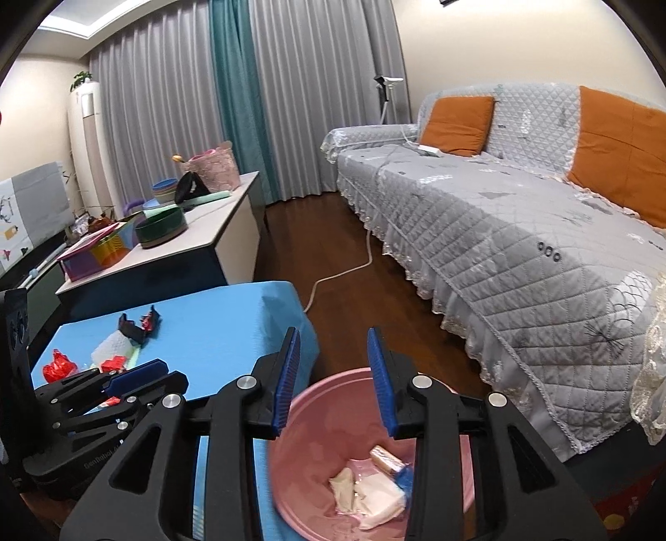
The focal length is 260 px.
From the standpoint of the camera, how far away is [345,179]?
1.528m

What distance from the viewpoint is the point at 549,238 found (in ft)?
0.950

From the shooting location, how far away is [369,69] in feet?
5.833

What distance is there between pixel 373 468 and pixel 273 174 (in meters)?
2.217

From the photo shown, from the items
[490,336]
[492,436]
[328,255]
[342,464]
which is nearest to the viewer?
[492,436]

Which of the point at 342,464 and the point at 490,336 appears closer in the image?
the point at 342,464

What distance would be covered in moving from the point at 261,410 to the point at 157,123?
2606 mm

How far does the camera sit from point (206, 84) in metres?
1.565

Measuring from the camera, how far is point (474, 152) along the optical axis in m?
1.023

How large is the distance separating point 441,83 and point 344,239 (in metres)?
1.413

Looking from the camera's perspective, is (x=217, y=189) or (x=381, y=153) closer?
(x=217, y=189)

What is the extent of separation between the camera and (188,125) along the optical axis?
1714mm

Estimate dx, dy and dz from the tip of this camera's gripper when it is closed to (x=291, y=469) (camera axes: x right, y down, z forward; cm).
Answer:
(-5.9, 23.5, 14.5)

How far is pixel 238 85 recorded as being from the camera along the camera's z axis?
1.617 meters

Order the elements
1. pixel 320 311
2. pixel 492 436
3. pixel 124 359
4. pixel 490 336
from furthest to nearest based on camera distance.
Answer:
1. pixel 320 311
2. pixel 490 336
3. pixel 124 359
4. pixel 492 436

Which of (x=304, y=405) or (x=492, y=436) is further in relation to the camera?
(x=304, y=405)

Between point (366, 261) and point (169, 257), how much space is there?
0.854 meters

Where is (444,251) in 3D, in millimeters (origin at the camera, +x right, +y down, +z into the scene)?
(279, -55, 596)

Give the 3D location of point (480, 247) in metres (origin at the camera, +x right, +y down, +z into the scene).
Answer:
(0.295, -0.052, 0.449)

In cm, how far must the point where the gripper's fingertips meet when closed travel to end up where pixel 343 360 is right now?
60.4

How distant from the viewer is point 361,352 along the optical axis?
713 millimetres

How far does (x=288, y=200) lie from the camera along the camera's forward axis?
2299mm

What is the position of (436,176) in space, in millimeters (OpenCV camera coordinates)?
(299, -281, 662)

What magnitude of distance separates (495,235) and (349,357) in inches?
19.70

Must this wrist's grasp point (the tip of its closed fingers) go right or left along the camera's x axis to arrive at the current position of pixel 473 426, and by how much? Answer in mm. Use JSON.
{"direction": "right", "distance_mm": 42}

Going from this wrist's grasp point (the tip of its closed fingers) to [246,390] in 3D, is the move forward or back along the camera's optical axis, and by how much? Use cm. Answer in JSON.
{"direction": "back", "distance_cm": 5.9}

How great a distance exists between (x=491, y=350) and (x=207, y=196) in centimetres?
97.8
